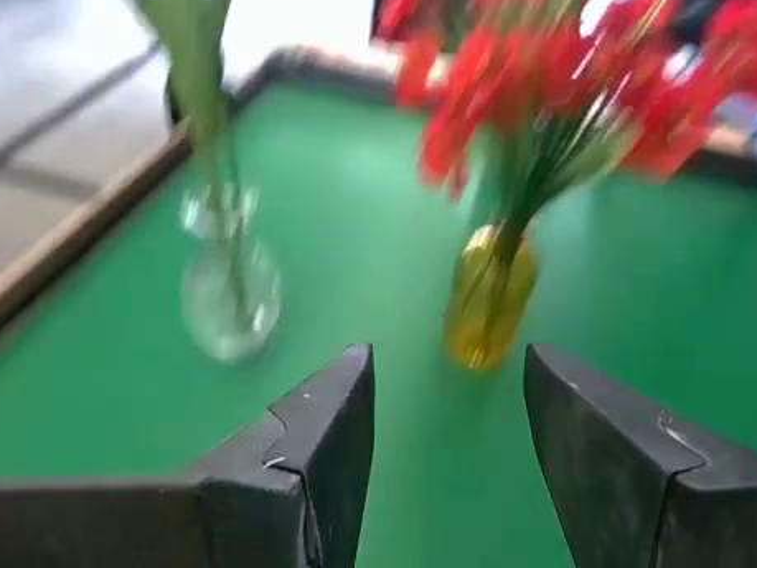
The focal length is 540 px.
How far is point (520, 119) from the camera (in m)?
0.268
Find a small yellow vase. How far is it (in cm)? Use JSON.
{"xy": [492, 279], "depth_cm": 40.2}
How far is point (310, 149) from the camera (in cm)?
65.9
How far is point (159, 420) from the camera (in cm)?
38.5
